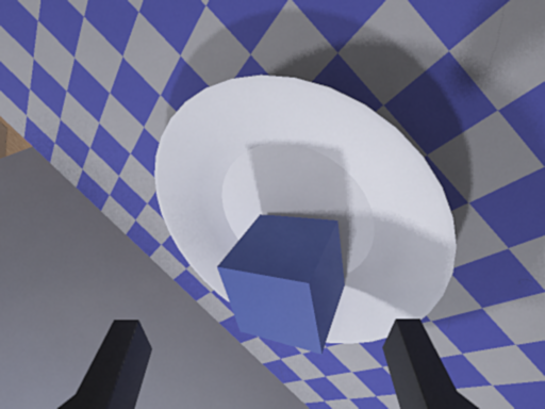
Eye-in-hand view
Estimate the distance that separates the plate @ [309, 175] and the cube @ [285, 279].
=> 6.4 cm
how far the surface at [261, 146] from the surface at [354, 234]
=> 7.8 cm
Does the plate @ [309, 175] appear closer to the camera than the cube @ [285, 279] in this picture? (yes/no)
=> no
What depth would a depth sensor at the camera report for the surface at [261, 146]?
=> 18.7 cm
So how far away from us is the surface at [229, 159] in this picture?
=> 20.0 cm
